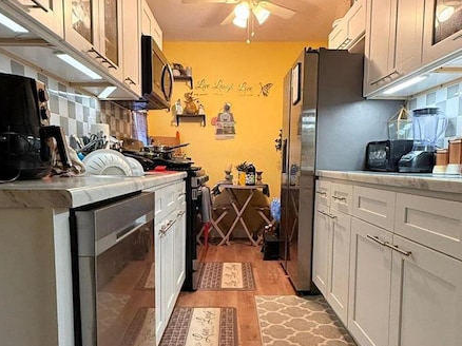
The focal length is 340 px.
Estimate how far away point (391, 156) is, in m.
2.186
